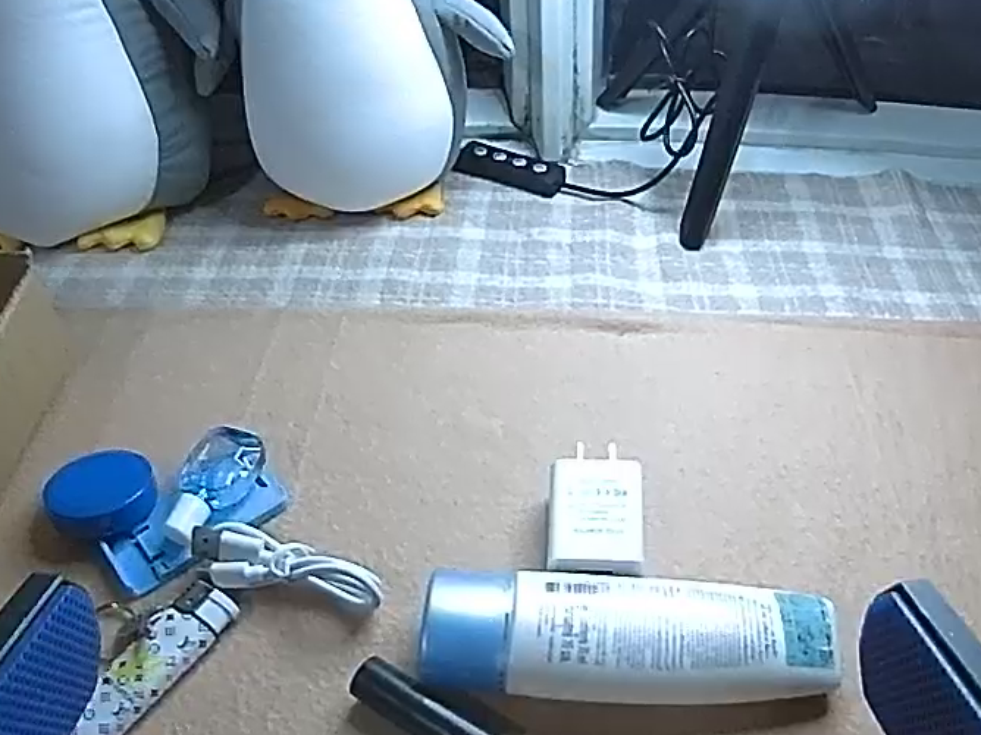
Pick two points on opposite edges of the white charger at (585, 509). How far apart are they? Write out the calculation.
Actual size ≈ 3.4 cm
Endpoints: (548, 509), (641, 509)
Size in pixels = 641 - 548 = 93 px
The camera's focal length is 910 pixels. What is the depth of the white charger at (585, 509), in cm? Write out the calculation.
Depth = focal length * actual size / size in pixels = 910 * 3.4 / 93 = 33.3 cm
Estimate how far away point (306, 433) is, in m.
0.39
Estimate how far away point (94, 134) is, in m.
0.46
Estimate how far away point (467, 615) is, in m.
0.28
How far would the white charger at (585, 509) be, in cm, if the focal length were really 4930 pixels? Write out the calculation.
Depth = focal length * actual size / size in pixels = 4930 * 3.4 / 93 = 180.2 cm
